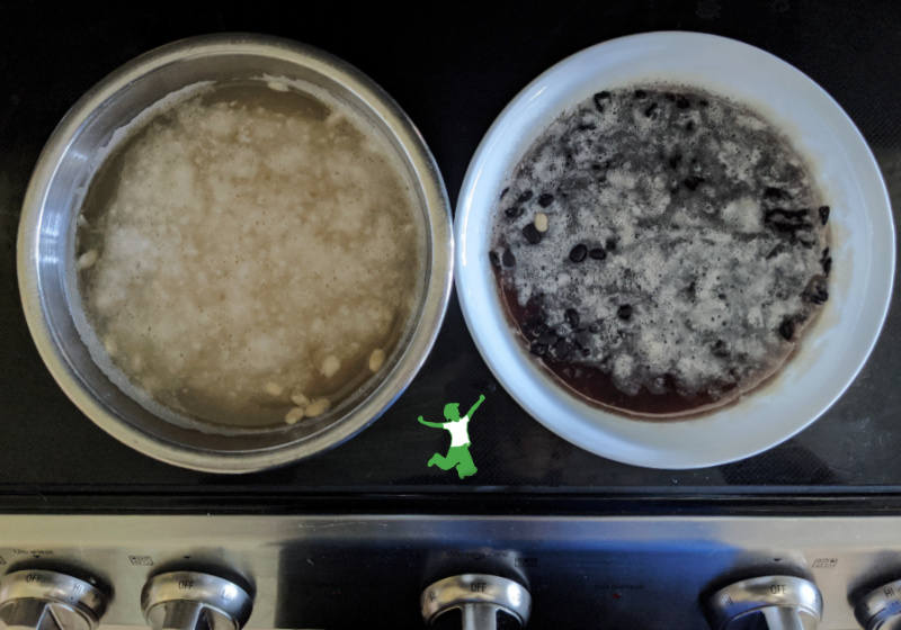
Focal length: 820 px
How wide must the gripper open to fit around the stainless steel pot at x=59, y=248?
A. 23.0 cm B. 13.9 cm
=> A. 23.0 cm
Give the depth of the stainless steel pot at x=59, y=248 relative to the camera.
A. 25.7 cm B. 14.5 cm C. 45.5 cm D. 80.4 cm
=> C. 45.5 cm
